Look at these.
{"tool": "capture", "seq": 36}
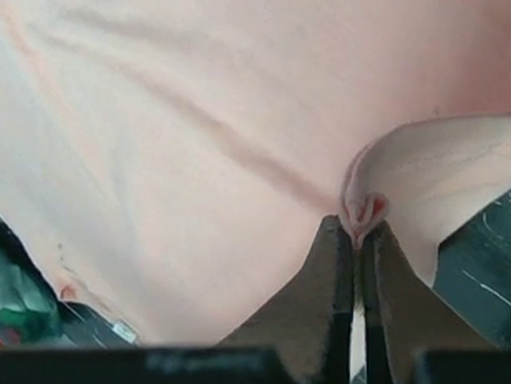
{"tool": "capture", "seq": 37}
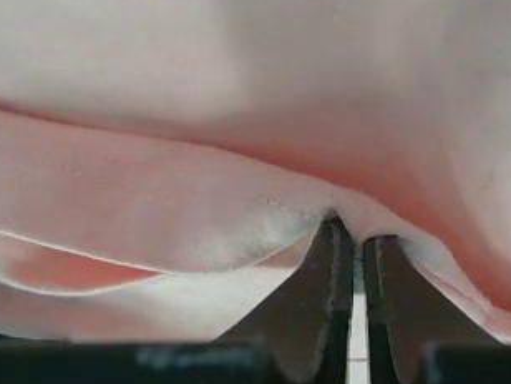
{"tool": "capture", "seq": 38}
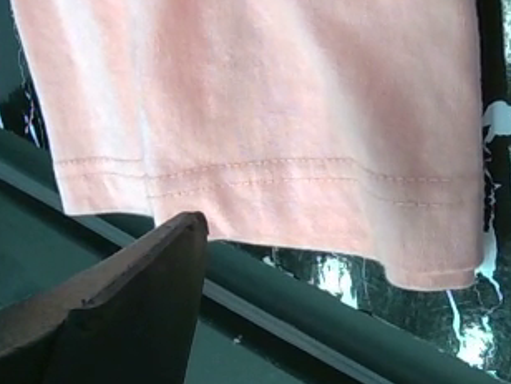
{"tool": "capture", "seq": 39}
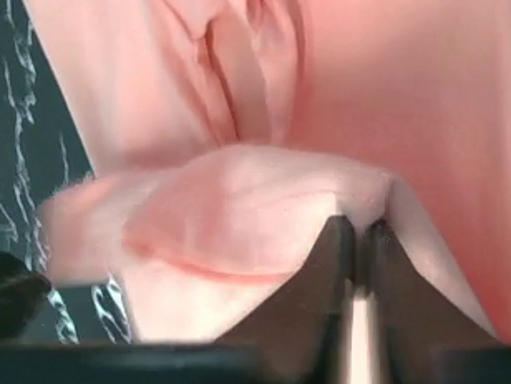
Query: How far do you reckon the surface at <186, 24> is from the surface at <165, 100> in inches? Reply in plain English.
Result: Looks like 1.5 in.
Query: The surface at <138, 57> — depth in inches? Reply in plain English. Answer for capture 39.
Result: It's about 11.3 in away.
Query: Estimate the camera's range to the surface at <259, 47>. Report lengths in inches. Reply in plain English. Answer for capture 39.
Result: Roughly 9.5 in.
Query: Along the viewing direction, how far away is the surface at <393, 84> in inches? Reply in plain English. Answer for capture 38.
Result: The camera is 6.7 in from the surface at <393, 84>.
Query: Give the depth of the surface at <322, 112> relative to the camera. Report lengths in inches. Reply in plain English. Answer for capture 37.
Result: Approximately 6.0 in.
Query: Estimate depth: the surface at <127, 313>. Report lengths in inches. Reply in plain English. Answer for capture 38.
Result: Roughly 4.2 in from the viewpoint.
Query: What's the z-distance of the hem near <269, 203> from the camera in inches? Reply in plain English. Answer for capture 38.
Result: The depth is 8.4 in.
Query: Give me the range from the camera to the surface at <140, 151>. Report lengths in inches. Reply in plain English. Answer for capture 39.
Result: I'd estimate 12.2 in.
